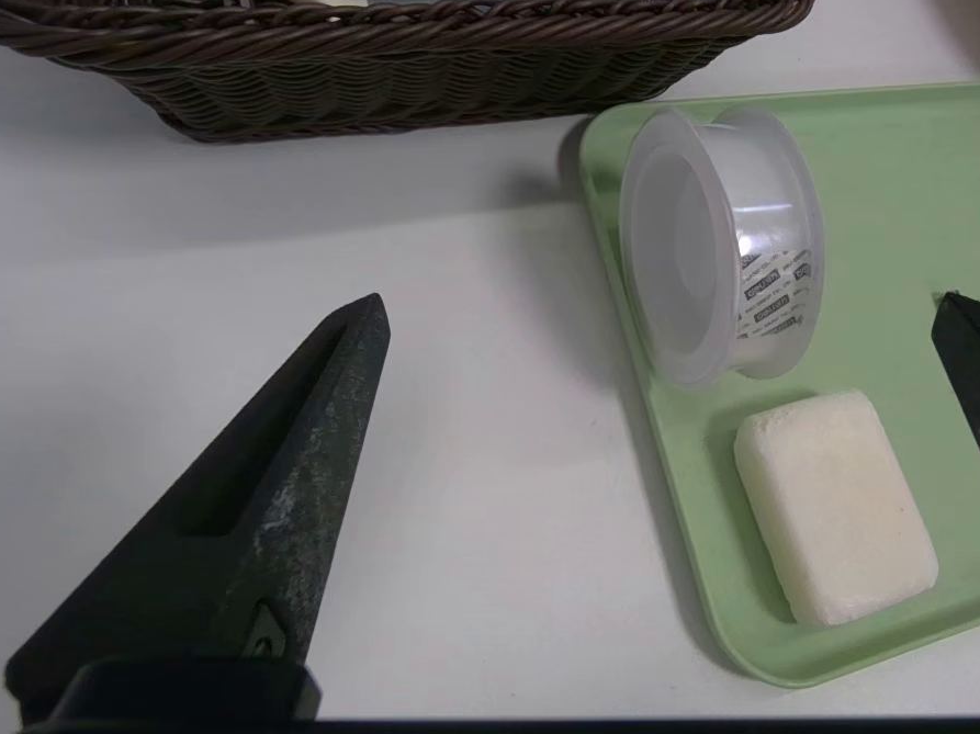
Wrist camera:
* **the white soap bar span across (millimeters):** 63
